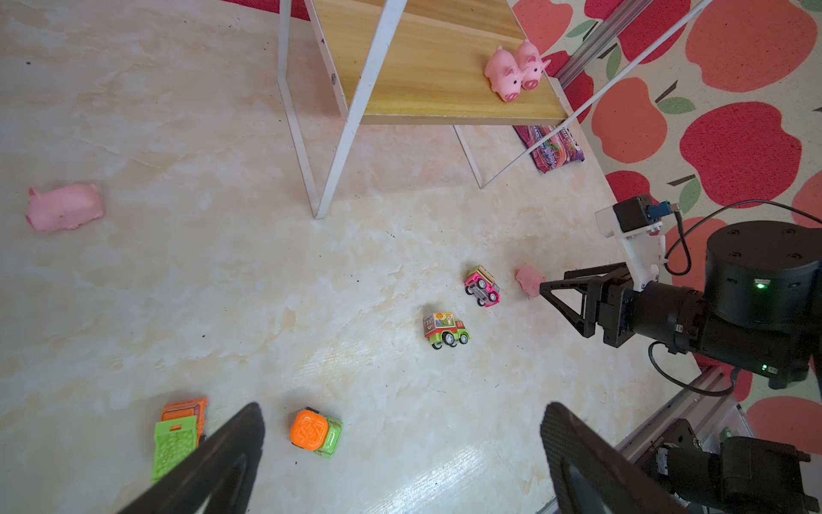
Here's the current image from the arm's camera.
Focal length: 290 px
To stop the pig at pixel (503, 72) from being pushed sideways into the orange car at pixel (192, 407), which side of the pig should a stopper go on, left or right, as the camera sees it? left
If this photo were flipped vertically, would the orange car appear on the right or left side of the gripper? left
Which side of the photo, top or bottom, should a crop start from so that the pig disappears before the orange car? top
